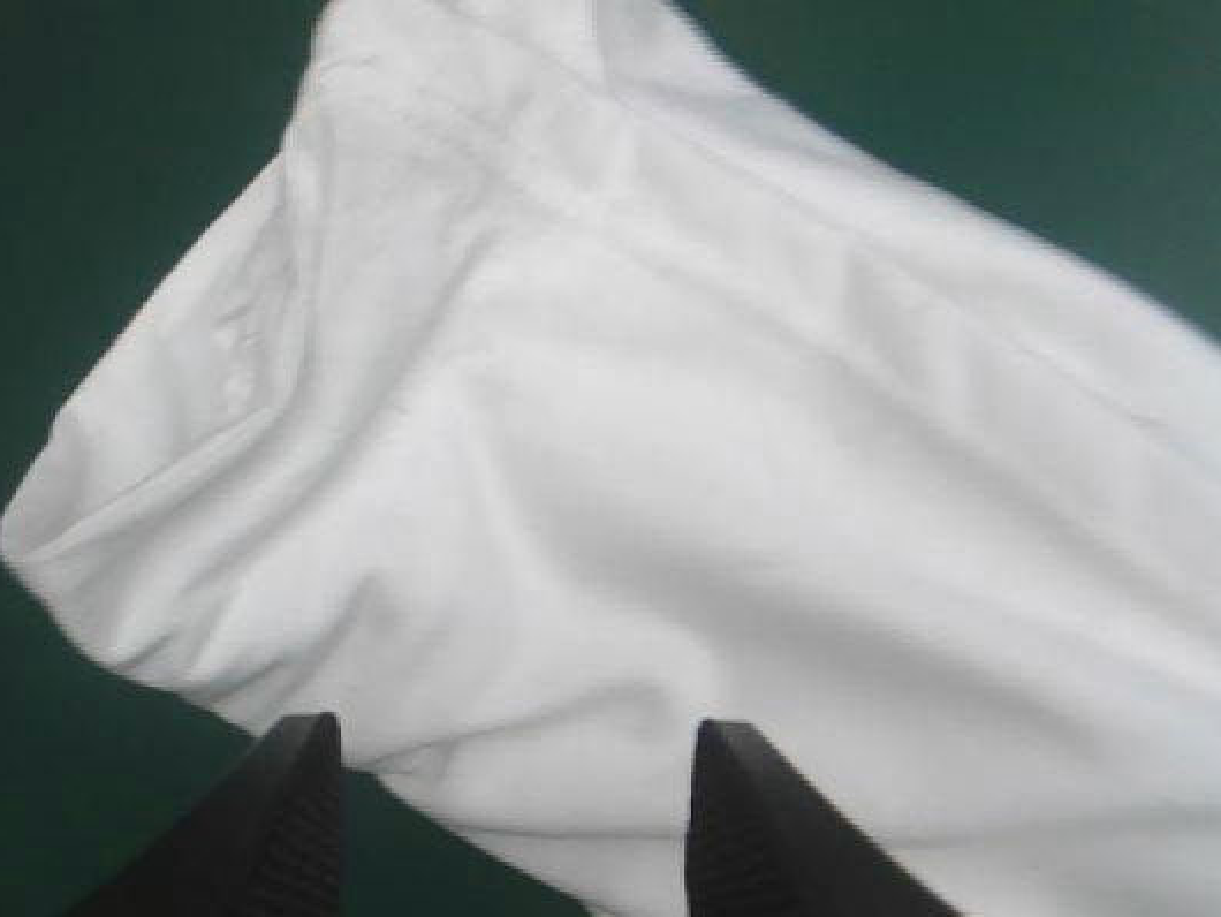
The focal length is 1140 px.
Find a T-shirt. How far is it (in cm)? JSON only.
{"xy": [692, 438], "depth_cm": 23.0}
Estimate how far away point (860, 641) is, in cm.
21.4
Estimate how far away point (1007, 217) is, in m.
0.233
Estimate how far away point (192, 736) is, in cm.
29.6
